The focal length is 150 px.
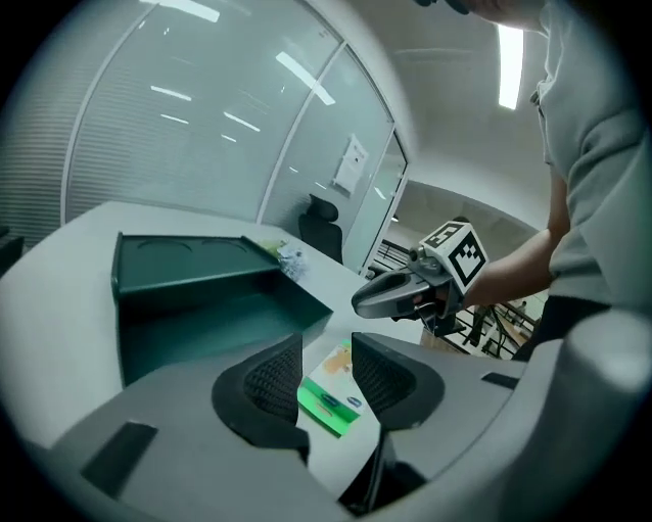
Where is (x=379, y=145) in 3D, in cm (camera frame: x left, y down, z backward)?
(-62.7, -135.1, -150.1)

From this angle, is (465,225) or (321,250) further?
(321,250)

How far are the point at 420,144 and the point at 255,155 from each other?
3.060 m

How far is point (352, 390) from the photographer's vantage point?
0.145 meters

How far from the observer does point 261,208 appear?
93.5 centimetres

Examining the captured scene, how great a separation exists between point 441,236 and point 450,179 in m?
3.146

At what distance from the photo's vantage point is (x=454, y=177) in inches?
81.26

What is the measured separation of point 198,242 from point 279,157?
887 millimetres

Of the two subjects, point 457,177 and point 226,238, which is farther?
point 457,177

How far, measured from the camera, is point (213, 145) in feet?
1.897

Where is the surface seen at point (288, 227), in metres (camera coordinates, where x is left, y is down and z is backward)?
(0.294, -0.267, -1.184)

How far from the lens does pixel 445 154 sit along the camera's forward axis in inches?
81.83

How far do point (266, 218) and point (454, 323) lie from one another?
1.090 metres

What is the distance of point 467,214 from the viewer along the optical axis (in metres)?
2.418

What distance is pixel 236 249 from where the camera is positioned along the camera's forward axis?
27.7 centimetres

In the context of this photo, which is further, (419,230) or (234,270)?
(419,230)

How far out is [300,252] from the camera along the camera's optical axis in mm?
398

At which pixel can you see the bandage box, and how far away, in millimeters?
(329, 404), 134 millimeters
